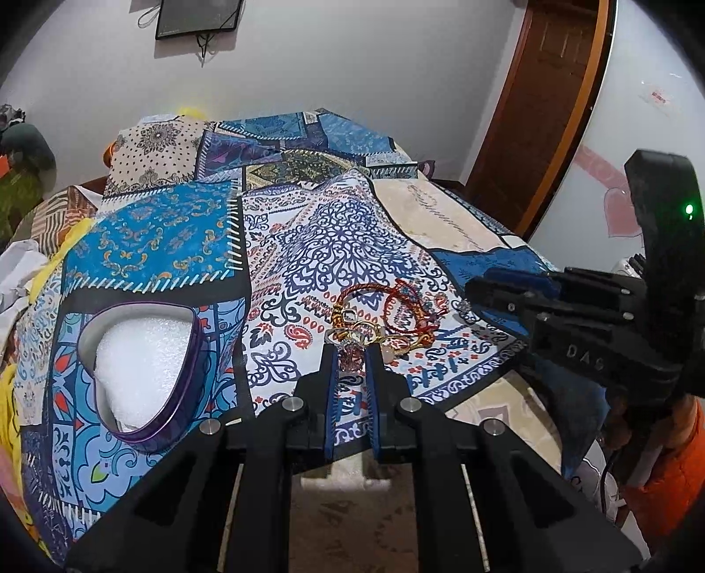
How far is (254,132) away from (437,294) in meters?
0.669

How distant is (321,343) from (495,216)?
201.7 cm

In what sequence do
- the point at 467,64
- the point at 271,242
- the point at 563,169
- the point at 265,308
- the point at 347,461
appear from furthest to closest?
the point at 467,64
the point at 563,169
the point at 271,242
the point at 265,308
the point at 347,461

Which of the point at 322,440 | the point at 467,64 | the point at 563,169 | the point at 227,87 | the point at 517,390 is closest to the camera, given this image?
the point at 322,440

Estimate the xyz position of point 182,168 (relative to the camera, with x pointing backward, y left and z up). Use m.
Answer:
(-0.433, 0.349, 0.236)

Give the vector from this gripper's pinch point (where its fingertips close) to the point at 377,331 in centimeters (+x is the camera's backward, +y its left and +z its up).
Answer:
(-3.2, -1.5, 0.6)

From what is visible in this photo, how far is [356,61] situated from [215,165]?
3.903 feet

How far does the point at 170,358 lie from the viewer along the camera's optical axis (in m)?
0.136

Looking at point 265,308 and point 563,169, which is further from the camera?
point 563,169

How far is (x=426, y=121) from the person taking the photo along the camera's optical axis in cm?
158.2

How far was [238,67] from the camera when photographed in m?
0.918

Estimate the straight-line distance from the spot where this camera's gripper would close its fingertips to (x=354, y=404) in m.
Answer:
0.025

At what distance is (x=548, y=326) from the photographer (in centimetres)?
9.5

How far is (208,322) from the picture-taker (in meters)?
0.188

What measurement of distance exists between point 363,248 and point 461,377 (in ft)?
0.408

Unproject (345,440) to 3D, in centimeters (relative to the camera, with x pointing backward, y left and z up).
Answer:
(-10.5, 0.4, -6.9)

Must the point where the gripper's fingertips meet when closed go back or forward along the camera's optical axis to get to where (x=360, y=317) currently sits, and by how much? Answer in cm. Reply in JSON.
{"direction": "forward", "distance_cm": 4.4}

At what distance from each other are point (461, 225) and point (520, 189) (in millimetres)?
1636

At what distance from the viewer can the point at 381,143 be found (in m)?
0.700

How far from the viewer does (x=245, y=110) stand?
111.8 centimetres

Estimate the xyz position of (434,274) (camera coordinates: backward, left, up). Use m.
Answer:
(-0.215, -0.066, 0.008)

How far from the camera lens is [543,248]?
1043mm

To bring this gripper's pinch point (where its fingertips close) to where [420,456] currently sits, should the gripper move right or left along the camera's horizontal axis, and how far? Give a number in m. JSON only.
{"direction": "right", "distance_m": 0.017}

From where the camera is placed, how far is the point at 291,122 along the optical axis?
702 millimetres

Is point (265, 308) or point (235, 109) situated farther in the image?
point (235, 109)

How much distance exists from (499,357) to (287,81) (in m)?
1.509

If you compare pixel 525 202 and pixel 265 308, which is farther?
pixel 525 202
